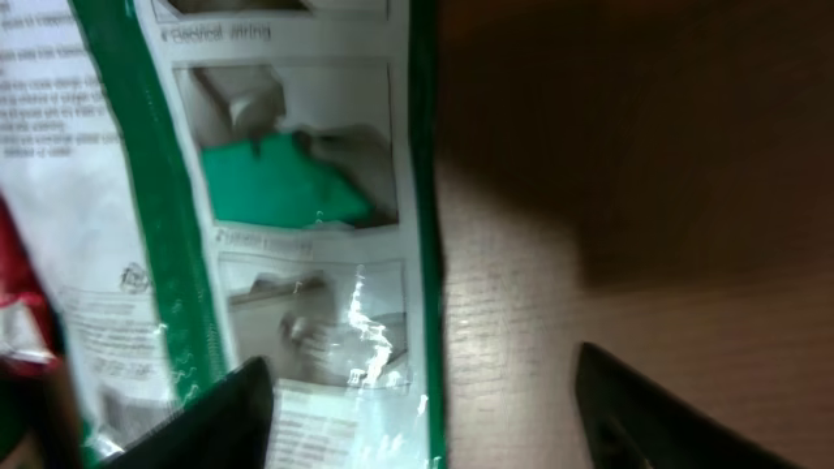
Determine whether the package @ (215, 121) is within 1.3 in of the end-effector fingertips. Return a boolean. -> False
